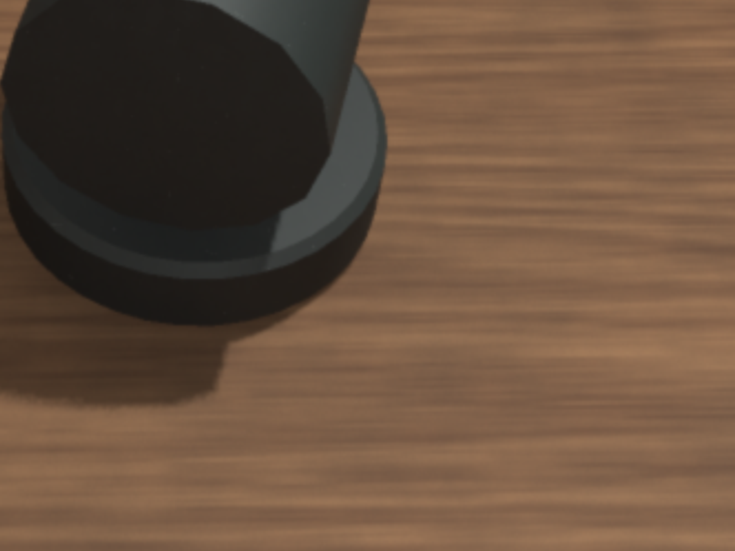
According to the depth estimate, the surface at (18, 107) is 0.550 m from the camera.
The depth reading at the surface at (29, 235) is 0.612 m.
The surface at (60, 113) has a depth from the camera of 0.550 m.
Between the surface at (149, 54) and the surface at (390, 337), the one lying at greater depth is the surface at (390, 337).
